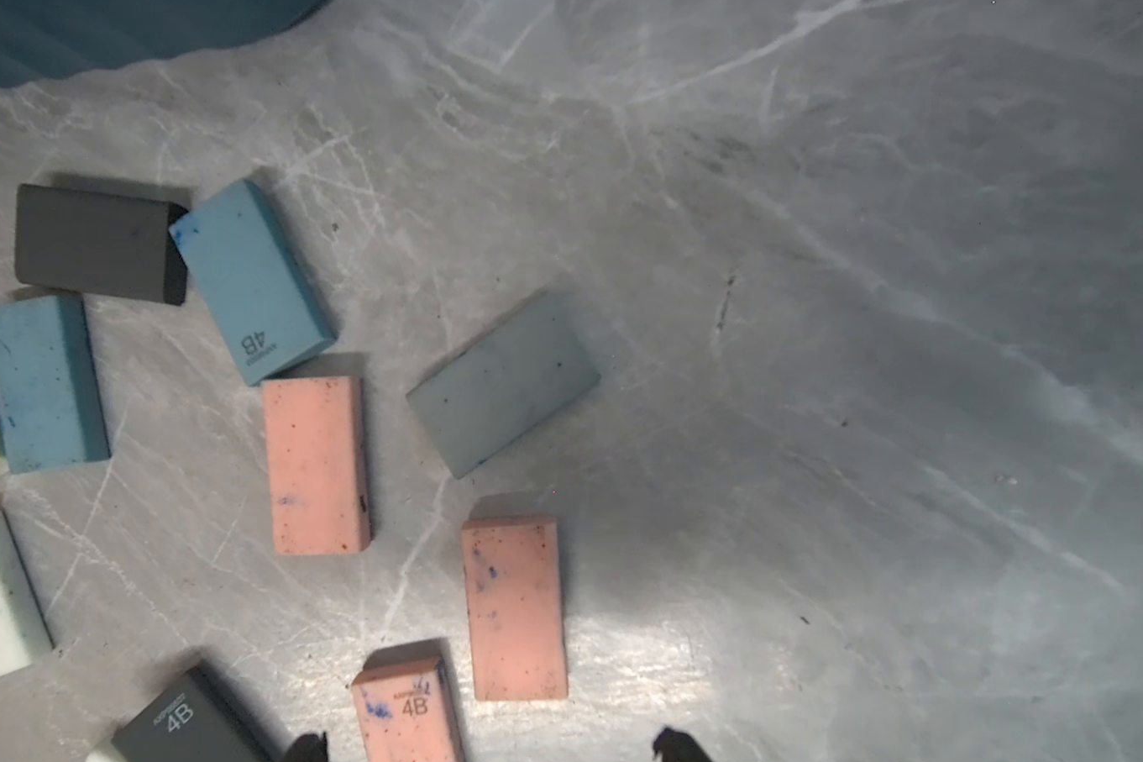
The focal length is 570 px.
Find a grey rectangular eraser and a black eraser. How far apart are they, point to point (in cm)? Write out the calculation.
Grey rectangular eraser: pixel (526, 369), depth ≈ 14.1 cm
Black eraser: pixel (95, 243), depth ≈ 15.2 cm
Difference in the image plane ≈ 11.9 cm
Depth difference = 15.2 − 14.1 = 1.1 cm
Distance = √(difference in the image plane² + depth difference²) = √(11.9² + 1.1²) = 12.0 cm
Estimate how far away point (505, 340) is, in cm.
14.1
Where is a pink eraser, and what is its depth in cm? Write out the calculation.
Position in the image: (313, 407)
Opposite edges: (269, 469), (364, 463)
Size in pixels = √((364 − 269)² + (469 − 463)²) = 95 px
Physical size ≈ 2.6 cm
Distance from the camera = focal length × physical size / size in pixels = 570 × 2.6 / 95 = 15.6 cm
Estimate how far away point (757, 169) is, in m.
0.140
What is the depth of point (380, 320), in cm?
15.4
